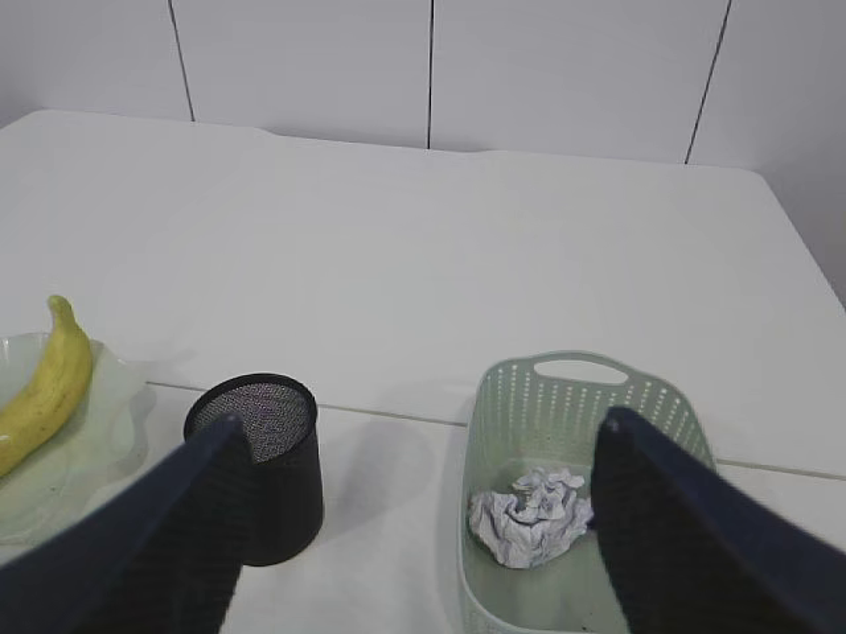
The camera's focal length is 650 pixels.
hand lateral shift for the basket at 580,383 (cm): right 12.8
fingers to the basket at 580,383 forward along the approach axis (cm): 31.5
